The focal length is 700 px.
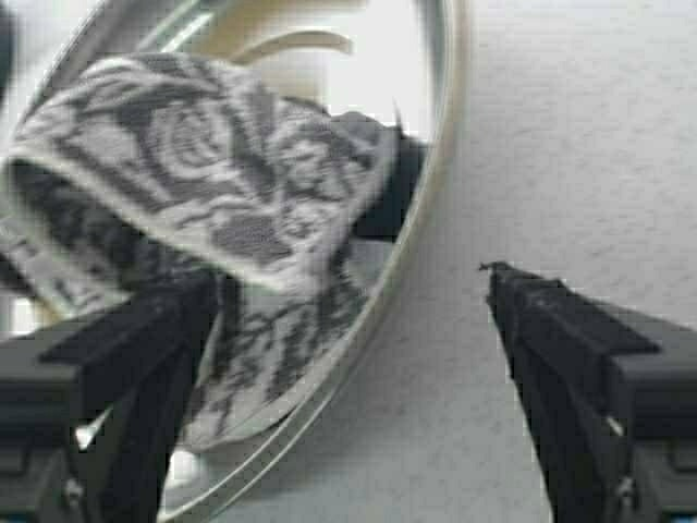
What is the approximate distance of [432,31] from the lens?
0.263 m

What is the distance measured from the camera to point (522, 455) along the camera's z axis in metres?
0.190

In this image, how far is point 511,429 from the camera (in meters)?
0.196

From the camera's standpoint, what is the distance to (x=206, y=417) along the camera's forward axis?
0.828ft

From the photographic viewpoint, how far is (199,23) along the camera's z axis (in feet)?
1.167

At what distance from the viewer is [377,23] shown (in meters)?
0.286

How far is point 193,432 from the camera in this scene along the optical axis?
253 mm

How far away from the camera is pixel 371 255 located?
247 mm
